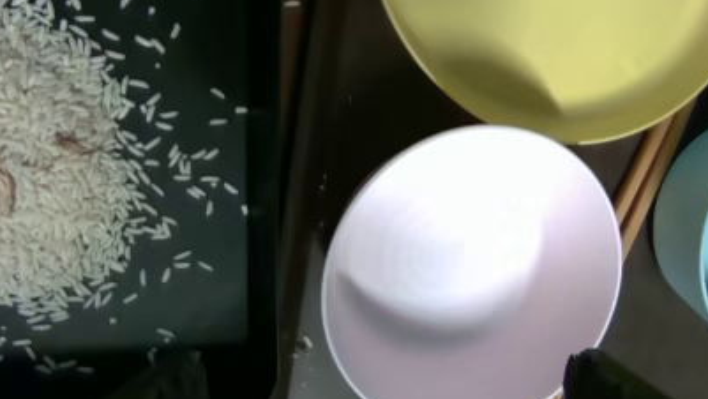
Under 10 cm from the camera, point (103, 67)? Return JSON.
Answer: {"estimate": false}
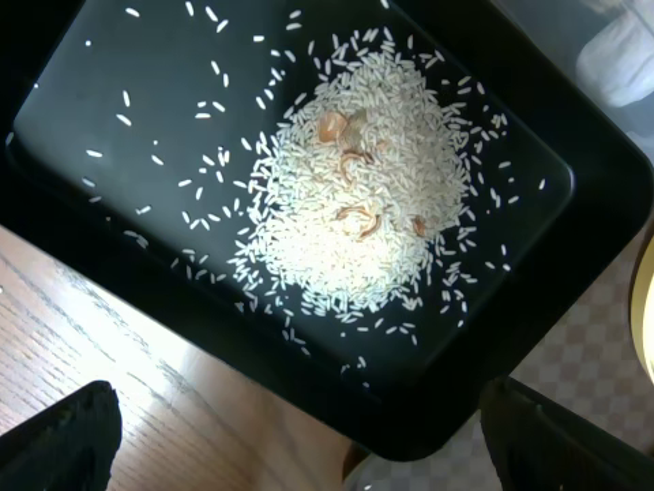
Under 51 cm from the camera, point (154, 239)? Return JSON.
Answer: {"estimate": true}
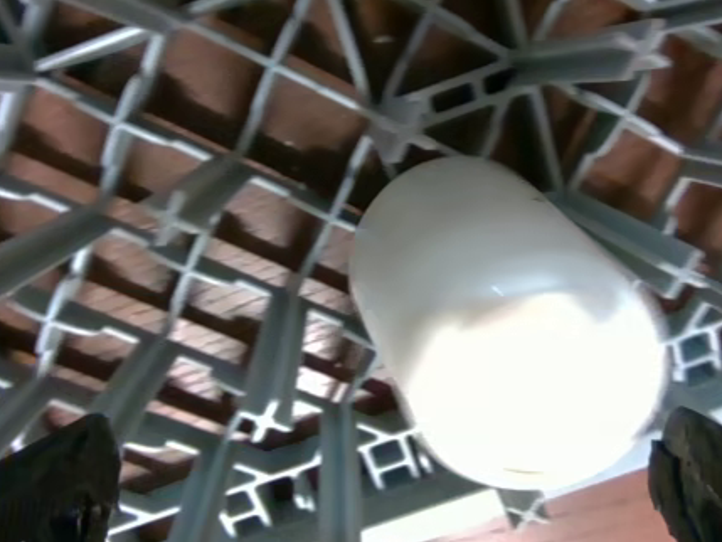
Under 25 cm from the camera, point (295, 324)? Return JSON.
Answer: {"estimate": true}
